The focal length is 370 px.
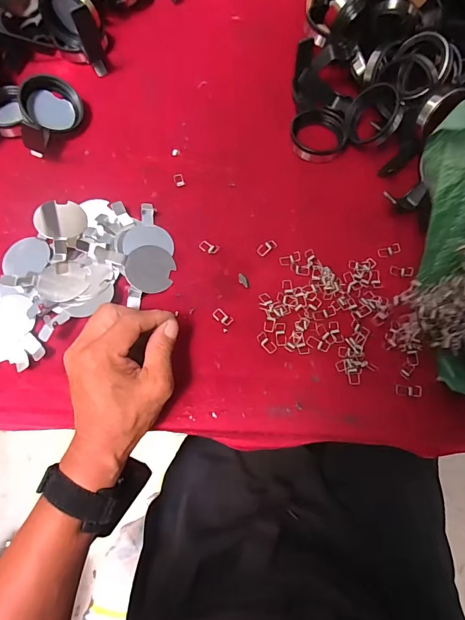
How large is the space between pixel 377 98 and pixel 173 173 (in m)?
0.29

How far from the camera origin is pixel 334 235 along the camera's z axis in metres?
0.44

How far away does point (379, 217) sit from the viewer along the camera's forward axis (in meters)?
0.45

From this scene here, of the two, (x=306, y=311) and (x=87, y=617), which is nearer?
(x=306, y=311)

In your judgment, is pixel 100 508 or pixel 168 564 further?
pixel 168 564

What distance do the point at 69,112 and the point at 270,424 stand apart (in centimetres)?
46.4

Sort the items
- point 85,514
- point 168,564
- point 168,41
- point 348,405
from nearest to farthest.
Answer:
point 85,514 → point 348,405 → point 168,564 → point 168,41

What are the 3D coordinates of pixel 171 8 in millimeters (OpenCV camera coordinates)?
(-94, -463, 571)

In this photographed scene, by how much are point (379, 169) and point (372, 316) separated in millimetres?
200

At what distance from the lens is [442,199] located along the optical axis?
31.3 centimetres

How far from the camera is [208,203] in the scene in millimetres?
454

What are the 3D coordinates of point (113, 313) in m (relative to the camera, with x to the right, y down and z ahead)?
(-0.109, 0.003, 0.341)

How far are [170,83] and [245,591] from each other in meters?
0.62

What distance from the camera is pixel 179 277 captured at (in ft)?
1.39

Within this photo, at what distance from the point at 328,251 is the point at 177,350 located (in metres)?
0.21

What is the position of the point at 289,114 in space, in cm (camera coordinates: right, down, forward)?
(7.7, -26.5, 50.2)

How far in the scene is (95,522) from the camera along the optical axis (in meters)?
0.32

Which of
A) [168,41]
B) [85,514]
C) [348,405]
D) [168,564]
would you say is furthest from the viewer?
[168,41]

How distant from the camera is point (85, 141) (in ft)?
1.59

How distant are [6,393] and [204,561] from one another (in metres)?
0.28

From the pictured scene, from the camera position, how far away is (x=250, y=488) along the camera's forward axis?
48.1cm

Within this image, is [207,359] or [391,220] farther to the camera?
[391,220]

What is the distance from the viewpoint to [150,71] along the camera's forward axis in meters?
0.53
